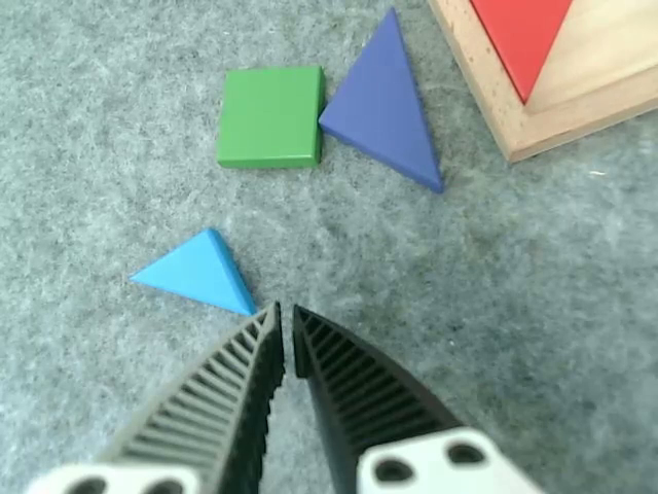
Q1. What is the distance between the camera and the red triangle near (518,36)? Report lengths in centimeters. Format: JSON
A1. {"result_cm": 15.9}

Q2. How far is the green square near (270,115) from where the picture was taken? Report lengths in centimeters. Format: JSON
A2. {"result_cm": 17.4}

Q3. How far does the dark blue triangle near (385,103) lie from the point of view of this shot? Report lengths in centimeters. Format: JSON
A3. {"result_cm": 16.6}

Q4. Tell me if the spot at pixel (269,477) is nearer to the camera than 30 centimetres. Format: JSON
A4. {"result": true}

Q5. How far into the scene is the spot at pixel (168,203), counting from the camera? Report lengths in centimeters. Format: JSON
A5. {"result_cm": 18.3}

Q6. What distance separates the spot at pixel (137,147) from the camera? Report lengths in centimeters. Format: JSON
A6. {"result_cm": 19.1}

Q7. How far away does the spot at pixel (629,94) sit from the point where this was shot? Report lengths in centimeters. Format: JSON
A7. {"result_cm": 14.9}

